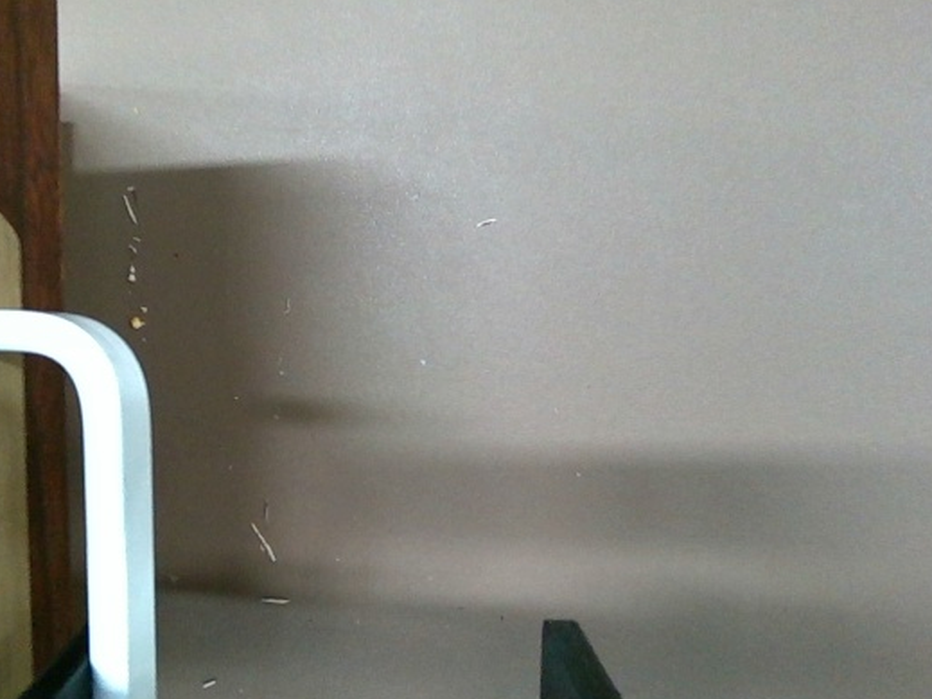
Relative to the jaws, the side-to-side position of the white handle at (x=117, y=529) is 3.7 centimetres left.
